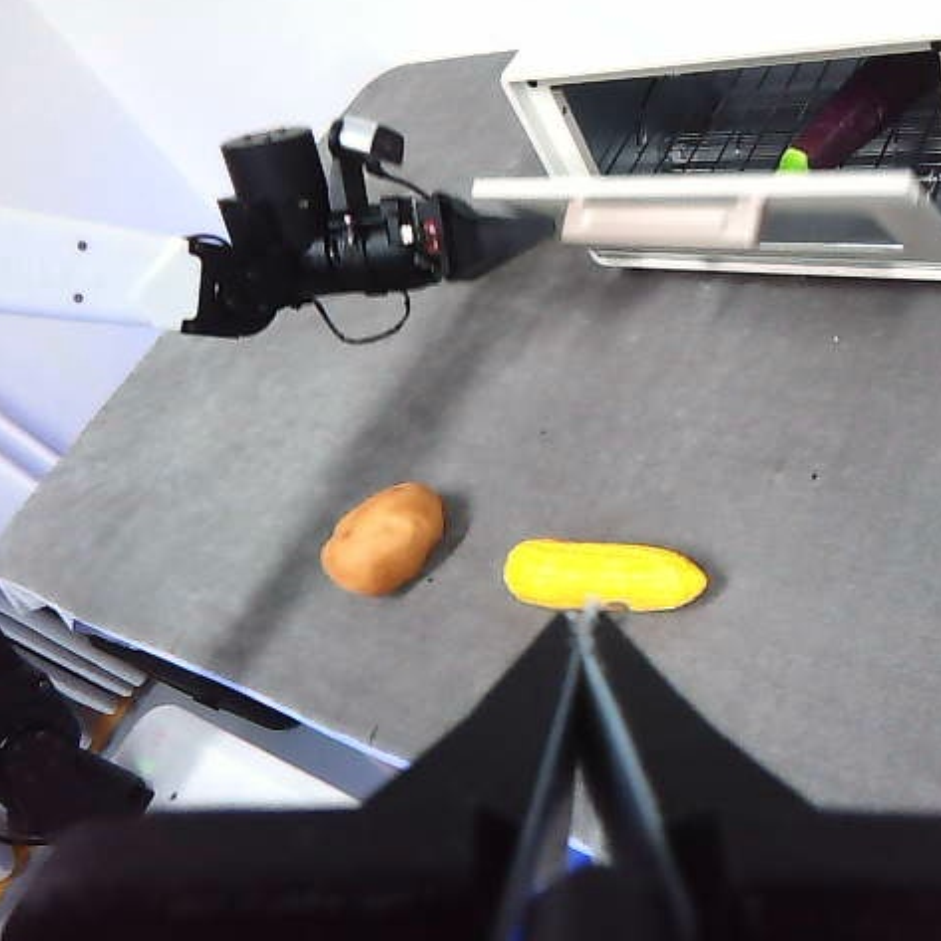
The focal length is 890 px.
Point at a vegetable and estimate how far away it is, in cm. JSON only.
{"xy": [558, 573], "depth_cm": 55.6}
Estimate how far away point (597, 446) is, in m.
0.658
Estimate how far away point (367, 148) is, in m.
0.585
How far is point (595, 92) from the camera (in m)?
0.639
